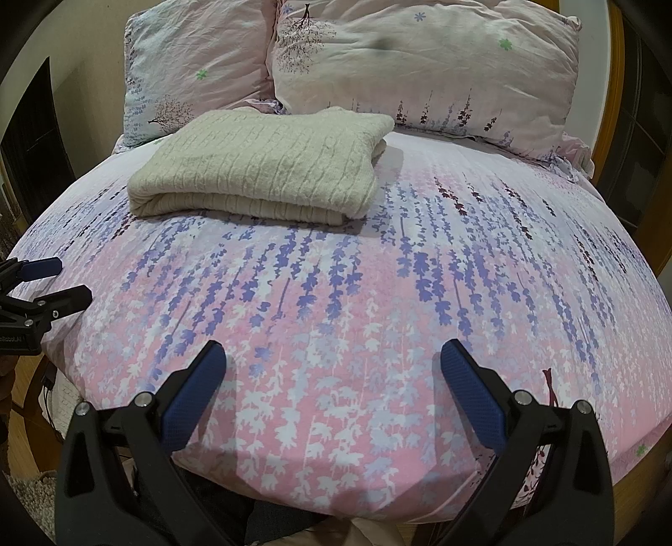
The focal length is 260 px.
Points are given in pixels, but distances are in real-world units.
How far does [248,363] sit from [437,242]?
0.142m

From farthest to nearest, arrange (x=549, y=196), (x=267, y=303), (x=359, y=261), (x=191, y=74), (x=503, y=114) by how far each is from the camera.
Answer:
(x=191, y=74) → (x=503, y=114) → (x=549, y=196) → (x=359, y=261) → (x=267, y=303)

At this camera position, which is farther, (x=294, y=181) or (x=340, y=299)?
(x=294, y=181)

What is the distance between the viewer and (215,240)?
0.162m

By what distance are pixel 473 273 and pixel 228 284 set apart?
0.149m

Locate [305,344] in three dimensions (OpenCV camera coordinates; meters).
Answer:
(-0.013, 0.031, 0.114)

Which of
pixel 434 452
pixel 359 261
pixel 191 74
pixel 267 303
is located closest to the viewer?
pixel 434 452

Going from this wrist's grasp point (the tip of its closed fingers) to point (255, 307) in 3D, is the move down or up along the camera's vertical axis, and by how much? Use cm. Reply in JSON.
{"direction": "up", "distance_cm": 2.0}

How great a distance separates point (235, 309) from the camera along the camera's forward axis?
125mm

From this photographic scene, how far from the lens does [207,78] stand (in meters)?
0.334

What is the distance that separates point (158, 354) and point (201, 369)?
42 mm

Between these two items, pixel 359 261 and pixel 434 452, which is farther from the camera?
pixel 359 261

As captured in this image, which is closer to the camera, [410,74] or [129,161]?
[410,74]

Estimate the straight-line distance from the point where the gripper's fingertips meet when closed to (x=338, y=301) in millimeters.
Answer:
23

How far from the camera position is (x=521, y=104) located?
0.260 meters

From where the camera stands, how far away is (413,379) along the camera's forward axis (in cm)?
10.3

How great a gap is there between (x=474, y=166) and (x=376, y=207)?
0.195m

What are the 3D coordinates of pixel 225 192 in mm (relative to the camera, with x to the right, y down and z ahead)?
(-79, -59, 168)

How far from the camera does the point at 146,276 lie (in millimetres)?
136

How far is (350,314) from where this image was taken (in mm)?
126

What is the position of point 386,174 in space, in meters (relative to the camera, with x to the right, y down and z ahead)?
(0.052, -0.102, 0.244)

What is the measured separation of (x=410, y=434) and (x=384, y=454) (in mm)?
14

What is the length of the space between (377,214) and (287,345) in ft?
0.399

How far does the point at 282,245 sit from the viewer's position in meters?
0.159

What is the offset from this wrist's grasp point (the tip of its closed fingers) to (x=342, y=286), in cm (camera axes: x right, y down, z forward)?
(0.3, -3.0, 1.0)

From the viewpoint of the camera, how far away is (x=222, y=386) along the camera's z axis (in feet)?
0.318

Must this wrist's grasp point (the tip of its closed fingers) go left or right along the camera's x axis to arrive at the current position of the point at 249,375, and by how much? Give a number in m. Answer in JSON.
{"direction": "left", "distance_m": 0.038}
